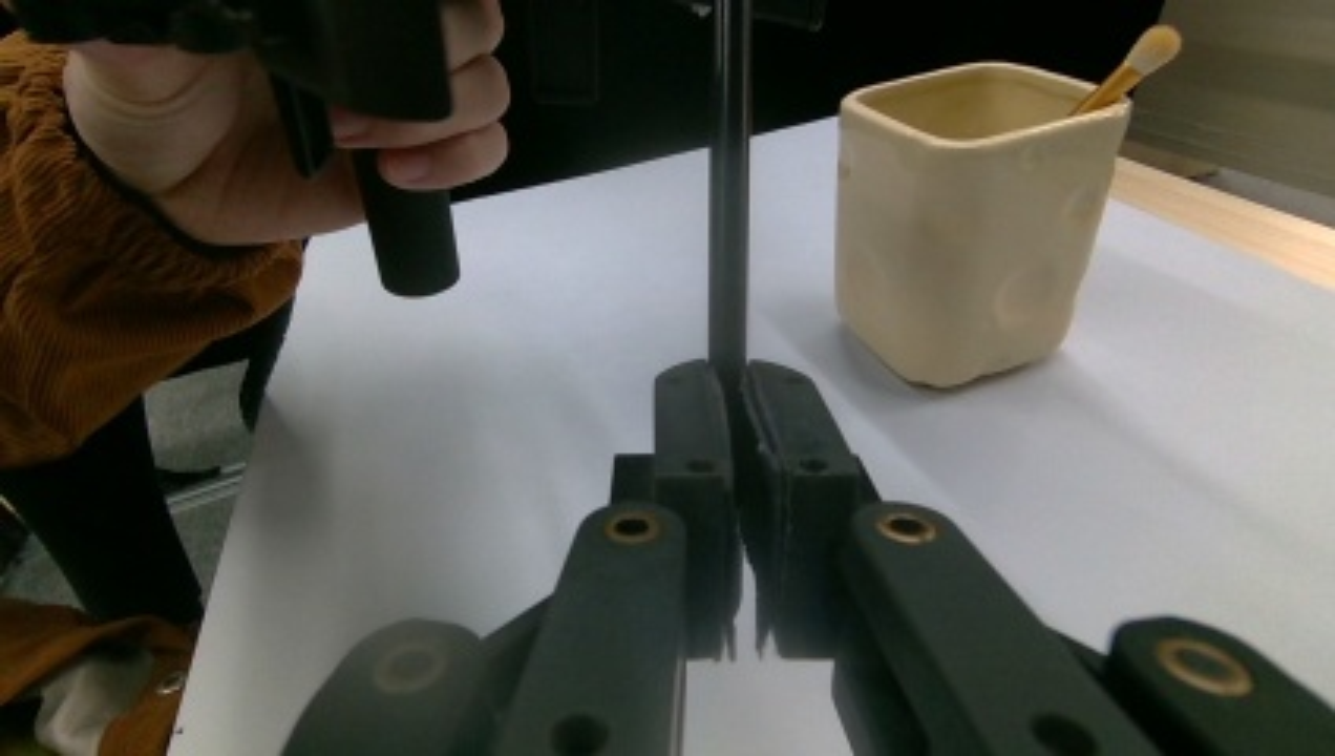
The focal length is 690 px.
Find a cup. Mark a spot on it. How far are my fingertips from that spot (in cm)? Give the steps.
Where the fingertips would meet: at (720, 429), depth ≈ 11.2 cm
Cup: at (974, 171), depth ≈ 22.9 cm
Ahead = object depth - fingertip depth = 22.9 - 11.2 = 11.7 cm
Right of the fingertips ≈ 9.5 cm
Down from the fingertips ≈ -7.8 cm
Distance = √(ahead² + right² + down²) = √(11.7² + 9.5² + (-7.8)²) = 17.0 cm
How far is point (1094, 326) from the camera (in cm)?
31.4
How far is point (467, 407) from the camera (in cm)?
32.6
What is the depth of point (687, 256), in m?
0.418
